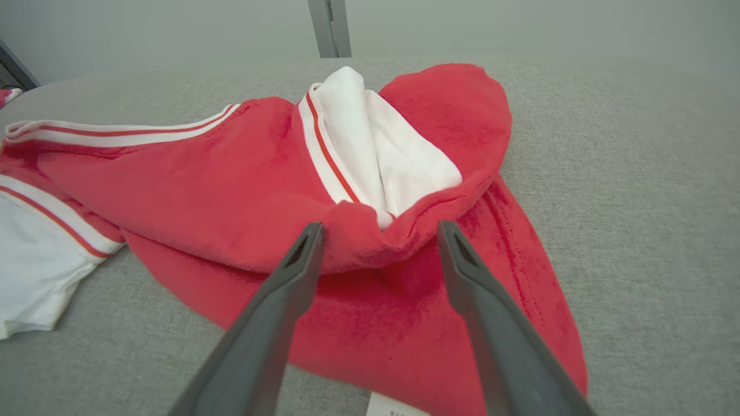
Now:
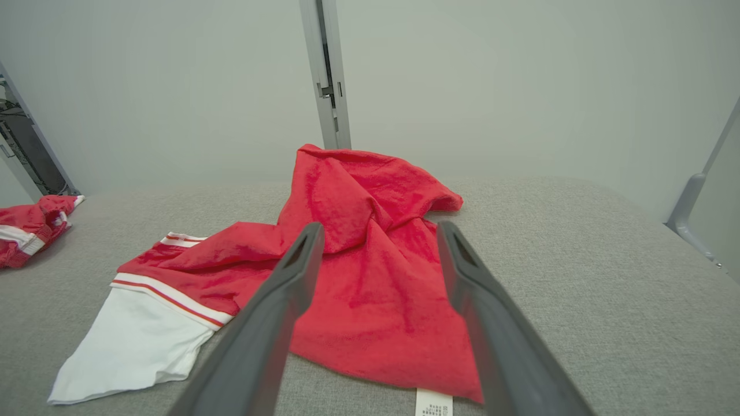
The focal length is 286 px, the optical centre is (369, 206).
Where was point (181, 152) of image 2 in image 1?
[140, 34]
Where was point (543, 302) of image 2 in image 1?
[609, 240]
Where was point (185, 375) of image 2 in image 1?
[48, 326]
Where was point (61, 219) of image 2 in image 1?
out of view
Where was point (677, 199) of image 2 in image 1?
out of view
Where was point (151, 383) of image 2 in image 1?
[6, 335]
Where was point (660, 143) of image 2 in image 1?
out of view
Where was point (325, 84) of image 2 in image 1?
out of view
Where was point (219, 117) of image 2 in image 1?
out of view
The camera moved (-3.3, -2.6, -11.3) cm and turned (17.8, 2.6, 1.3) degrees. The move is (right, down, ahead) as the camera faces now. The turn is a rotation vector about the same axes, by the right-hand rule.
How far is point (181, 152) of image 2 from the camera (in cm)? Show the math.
Match in image 1: (140, 34)
Lens distortion: too large to triangulate
Depth by eye ≈ 86.8 cm
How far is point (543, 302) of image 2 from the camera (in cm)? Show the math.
Match in image 1: (609, 240)
Lens distortion: small
With the camera's turn undone = (609, 240) rotated by (-17.8, -2.6, -1.3) degrees = (609, 328)
Parallax in x = 609 - 543 = 66 px
Pixels from centre = 609 - 369 = 240 px
Depth = (focal length · move right - pixels from centre · move ahead) / parallax = (286 · (-3.3) - 240 · (-11.3)) / 66 = (-943.8 - (-2712)) / 66 = 1768.2 / 66 = 26.8 cm
